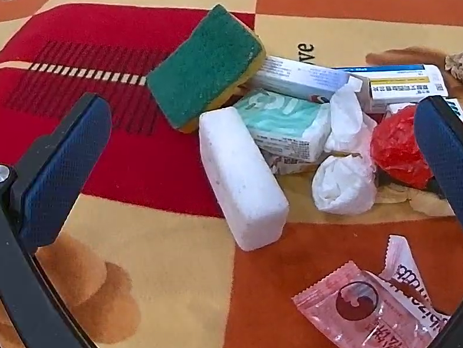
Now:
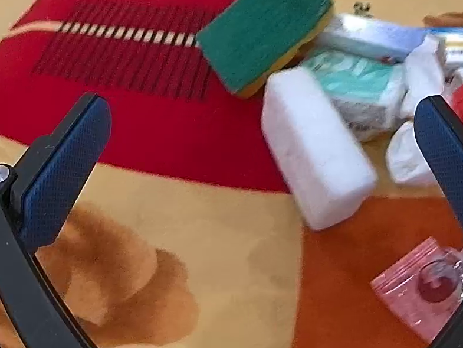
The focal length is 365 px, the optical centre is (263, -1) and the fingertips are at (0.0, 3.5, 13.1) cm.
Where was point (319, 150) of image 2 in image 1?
[236, 180]
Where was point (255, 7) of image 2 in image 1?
[195, 51]
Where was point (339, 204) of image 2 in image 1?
[257, 228]
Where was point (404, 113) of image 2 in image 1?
[329, 147]
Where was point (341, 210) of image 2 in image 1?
[261, 233]
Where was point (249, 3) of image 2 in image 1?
[190, 48]
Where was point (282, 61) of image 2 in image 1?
[220, 100]
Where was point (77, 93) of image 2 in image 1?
[43, 125]
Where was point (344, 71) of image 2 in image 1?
[275, 109]
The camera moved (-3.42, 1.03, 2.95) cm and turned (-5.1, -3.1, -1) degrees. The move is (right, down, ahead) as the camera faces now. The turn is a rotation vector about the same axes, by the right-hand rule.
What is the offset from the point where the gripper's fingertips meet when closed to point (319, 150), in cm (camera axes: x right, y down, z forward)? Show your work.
Match in image 1: (236, 180)
Lens distortion: too large to triangulate
Depth by eye ≈ 16.9 cm
Right of the camera ≈ 2.8 cm
Down from the camera ≈ 7.5 cm
Offset = (right, down, depth) − fingertips = (2.8, 7.5, 16.9) − (0.0, 3.5, 13.1) = (2.8, 4.0, 3.8) cm
Would closing now pinch that exact spot? no
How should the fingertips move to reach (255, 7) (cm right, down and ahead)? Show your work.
Match in image 1: (195, 51)
Lens distortion: small
Corrected for the turn = (195, 51) rotated by (5.1, 3.1, 1) degrees = (215, 17)
Parallax in x = 215 − 255 = -40 px
Pixels from centre = 215 − 263 = -48 px
Depth = (focal length × move right − pixels from centre × move ahead) ÷ parallax = (365 × (-3.42) − (-48) × 2.95) ÷ (-40) = (-1248.3 − (-141.6)) ÷ (-40) = -1106.7 ÷ (-40) = 27.7 cm
Right of the camera = (x − centre x) × depth ÷ focal length = (255 − 263) × 27.7 ÷ 365 = -0.6 cm
Down from the camera = (y − centre y) × depth ÷ focal length = (7 − (-1)) × 27.7 ÷ 365 = 0.6 cm
Offset = (right, down, depth) − fingertips = (-0.6, 0.6, 27.7) − (0.0, 3.5, 13.1) = (-0.6, -2.9, 14.6) cm
Would closing now pinch that exact spot? no
